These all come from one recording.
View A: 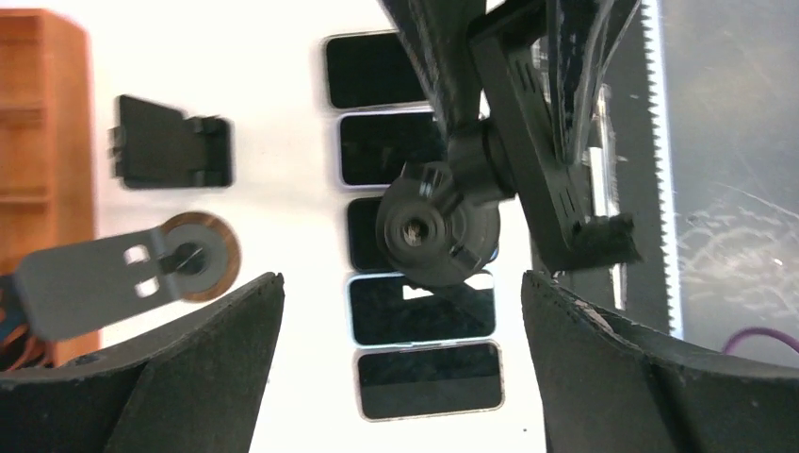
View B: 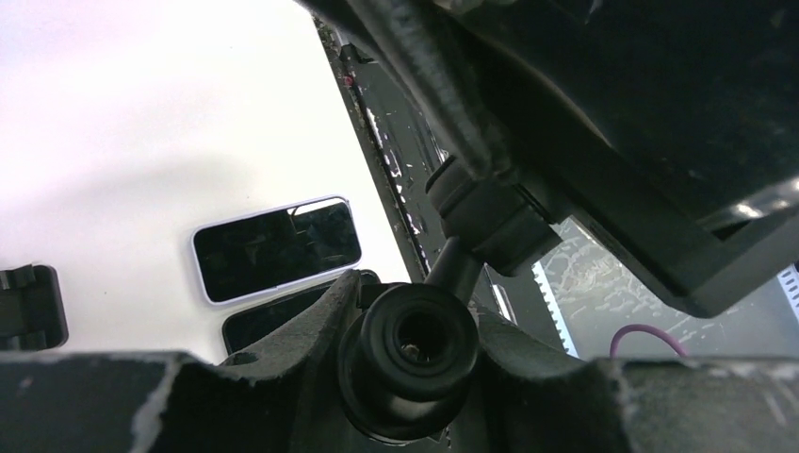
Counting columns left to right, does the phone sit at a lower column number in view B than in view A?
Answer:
Yes.
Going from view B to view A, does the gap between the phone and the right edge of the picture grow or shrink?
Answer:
Shrink.
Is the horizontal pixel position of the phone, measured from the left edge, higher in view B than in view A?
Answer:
No.
